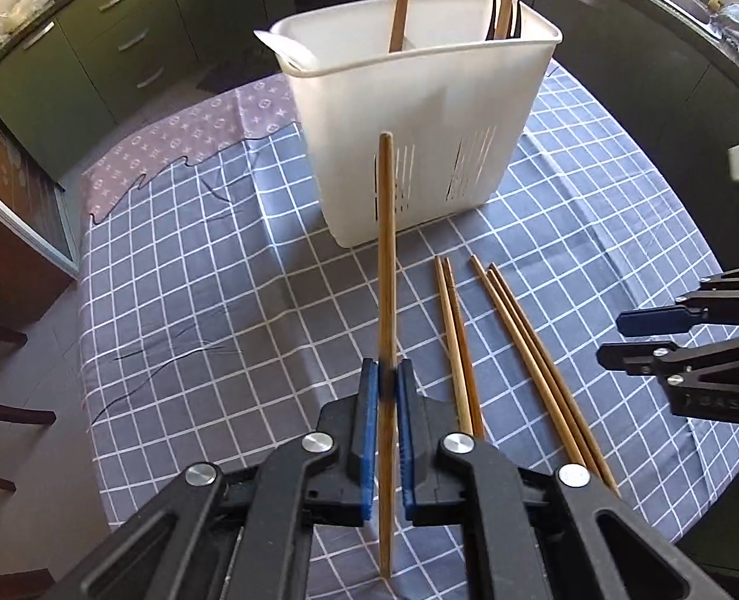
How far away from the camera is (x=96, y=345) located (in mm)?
253

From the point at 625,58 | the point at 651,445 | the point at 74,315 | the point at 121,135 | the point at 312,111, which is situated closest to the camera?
the point at 312,111

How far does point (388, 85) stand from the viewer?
142 mm

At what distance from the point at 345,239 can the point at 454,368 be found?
4.56 inches

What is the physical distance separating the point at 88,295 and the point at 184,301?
0.115 meters

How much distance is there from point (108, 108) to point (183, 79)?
1.280 feet

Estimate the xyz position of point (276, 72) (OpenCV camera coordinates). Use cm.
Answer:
(-44.1, -104.1, 144.1)

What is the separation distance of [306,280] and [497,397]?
15.7 centimetres

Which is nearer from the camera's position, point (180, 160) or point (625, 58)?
point (180, 160)

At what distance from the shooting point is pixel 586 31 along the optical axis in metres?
0.532

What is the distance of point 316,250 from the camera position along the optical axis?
27.6 cm

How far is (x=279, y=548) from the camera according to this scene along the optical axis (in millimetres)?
53

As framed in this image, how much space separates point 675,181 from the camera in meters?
0.610

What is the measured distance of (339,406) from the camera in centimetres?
9.9

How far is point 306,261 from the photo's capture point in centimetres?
27.3

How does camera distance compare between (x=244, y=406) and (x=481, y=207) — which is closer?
(x=244, y=406)

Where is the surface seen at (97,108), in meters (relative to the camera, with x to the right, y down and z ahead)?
(-1.194, -0.800, 1.122)

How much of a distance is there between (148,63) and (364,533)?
1.784 m

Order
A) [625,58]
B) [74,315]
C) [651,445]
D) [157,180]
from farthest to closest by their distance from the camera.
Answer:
[74,315], [625,58], [157,180], [651,445]

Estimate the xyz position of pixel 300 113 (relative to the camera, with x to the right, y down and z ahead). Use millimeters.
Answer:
(-32, -85, 153)

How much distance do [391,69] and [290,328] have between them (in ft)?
0.589

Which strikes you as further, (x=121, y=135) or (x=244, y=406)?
(x=121, y=135)

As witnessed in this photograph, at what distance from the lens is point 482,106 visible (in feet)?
0.566
